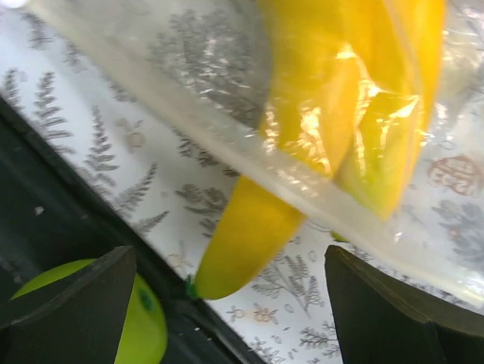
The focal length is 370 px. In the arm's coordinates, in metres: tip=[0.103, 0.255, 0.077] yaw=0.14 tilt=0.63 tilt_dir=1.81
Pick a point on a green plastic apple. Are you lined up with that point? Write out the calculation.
Green plastic apple: at (142, 344)
Going straight down, the gripper lands at: (228, 255)
Error right in the picture ≈ -0.044 m
Error up in the picture ≈ -0.053 m
Picture right, in the arm's axes = (cos(yaw), sin(yaw)) = (cos(0.14), sin(0.14)) = (0.990, 0.140)
Picture up, in the arm's axes = (-sin(yaw), cos(yaw)) = (-0.140, 0.990)
Move = error right · picture right + error up · picture up = -0.044 · (0.990, 0.140) + (-0.053) · (-0.140, 0.990) = (-0.036, -0.059) m
Target = tip + move = (0.103, 0.255) + (-0.036, -0.059) = (0.067, 0.196) m
Distance to move = √((-0.036)² + (-0.059)²) = 0.069 m
Lined up (within 0.02 m)? 0.069 ≥ 0.02, so no
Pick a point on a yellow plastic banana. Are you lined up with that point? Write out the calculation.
Yellow plastic banana: at (375, 172)
Going straight down, the gripper lands at: (228, 255)
Error right in the picture ≈ 0.054 m
Error up in the picture ≈ 0.034 m
Picture right, in the arm's axes = (cos(yaw), sin(yaw)) = (cos(0.14), sin(0.14)) = (0.990, 0.140)
Picture up, in the arm's axes = (-sin(yaw), cos(yaw)) = (-0.140, 0.990)
Move = error right · picture right + error up · picture up = 0.054 · (0.990, 0.140) + 0.034 · (-0.140, 0.990) = (0.049, 0.041) m
Target = tip + move = (0.103, 0.255) + (0.049, 0.041) = (0.152, 0.296) m
Distance to move = √(0.049² + 0.041²) = 0.064 m
Lined up (within 0.02 m)? 0.064 ≥ 0.02, so no
